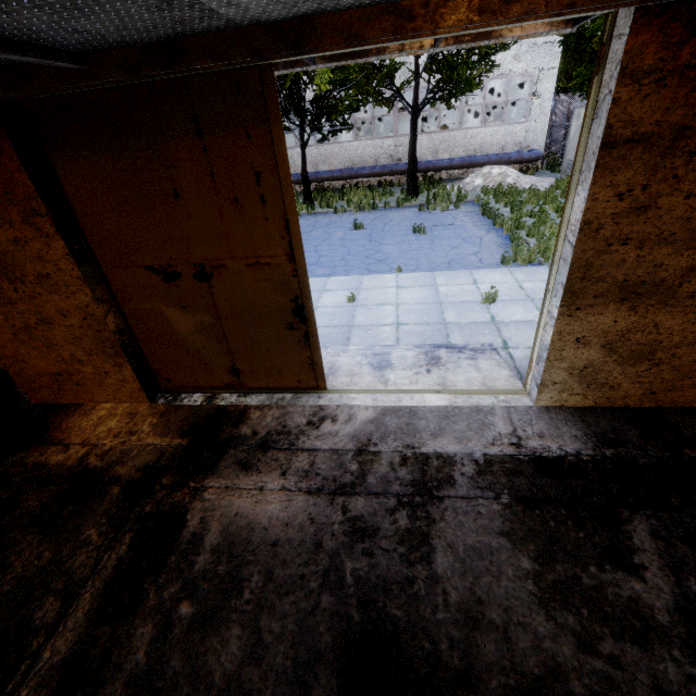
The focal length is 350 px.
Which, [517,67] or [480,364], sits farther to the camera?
[517,67]

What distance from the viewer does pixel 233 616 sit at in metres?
2.90

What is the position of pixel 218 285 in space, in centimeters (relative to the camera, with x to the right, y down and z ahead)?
(-167, -80, 447)

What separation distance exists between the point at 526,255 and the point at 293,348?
303 inches

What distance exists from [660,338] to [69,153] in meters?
6.81

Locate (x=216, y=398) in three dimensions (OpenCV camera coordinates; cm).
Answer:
(-202, 78, 536)

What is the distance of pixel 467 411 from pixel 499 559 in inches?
73.3

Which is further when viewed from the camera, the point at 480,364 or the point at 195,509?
the point at 480,364

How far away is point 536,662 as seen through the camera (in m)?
2.48

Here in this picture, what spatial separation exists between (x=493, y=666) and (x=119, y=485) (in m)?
4.16

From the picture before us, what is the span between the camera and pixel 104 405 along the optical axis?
5496 millimetres

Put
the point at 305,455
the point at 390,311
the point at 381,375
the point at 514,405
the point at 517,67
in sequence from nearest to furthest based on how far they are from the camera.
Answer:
1. the point at 305,455
2. the point at 514,405
3. the point at 381,375
4. the point at 390,311
5. the point at 517,67

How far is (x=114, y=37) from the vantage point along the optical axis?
94.7 inches

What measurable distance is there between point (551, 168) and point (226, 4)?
25023 millimetres

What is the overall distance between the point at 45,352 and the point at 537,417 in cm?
689

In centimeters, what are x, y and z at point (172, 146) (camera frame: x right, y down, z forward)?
(-183, -211, 363)

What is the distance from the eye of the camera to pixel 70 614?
303 cm

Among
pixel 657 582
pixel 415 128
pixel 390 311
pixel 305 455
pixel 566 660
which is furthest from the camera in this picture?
pixel 415 128

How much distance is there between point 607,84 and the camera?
2.85m

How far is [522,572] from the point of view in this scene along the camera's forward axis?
9.71 ft

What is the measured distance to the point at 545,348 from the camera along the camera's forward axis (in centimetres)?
417

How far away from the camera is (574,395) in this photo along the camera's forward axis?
14.4ft
